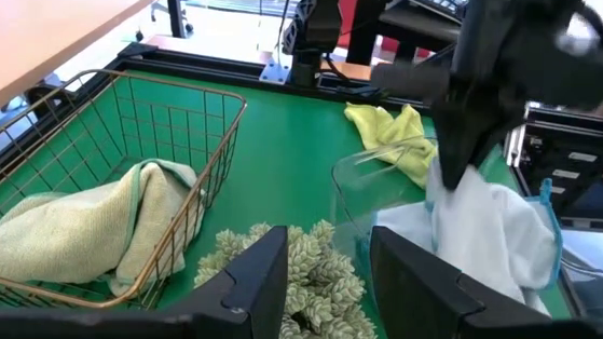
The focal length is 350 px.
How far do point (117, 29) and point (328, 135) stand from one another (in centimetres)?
64.4

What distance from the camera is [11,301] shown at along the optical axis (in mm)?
309

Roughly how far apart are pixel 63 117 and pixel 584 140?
917 mm

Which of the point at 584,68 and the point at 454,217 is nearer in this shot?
the point at 584,68

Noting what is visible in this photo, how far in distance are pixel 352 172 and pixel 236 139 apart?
0.631ft

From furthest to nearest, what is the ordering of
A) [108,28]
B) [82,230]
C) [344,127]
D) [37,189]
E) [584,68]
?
1. [108,28]
2. [344,127]
3. [37,189]
4. [82,230]
5. [584,68]

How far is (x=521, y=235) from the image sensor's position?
0.31m

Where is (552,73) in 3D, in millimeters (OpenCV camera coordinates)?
(165, -63, 236)

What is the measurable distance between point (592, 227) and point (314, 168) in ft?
3.34

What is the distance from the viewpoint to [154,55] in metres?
0.72

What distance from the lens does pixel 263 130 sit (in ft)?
1.95

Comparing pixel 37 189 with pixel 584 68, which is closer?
pixel 584 68

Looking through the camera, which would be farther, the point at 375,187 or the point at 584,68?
the point at 375,187

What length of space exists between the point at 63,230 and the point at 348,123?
0.47 meters

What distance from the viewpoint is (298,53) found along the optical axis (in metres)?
0.64

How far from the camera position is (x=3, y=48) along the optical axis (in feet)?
2.26

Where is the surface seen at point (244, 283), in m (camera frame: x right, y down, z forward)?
(-0.011, 0.022, 0.067)

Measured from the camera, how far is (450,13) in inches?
34.31

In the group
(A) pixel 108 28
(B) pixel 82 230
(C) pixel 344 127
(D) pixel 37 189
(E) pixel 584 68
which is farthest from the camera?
(A) pixel 108 28

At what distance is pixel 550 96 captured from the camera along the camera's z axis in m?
0.24

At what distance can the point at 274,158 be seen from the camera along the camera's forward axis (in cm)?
54.2

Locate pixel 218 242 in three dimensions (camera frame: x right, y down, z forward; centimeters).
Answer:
(-7.0, 6.1, 29.0)

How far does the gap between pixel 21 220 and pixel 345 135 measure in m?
0.46
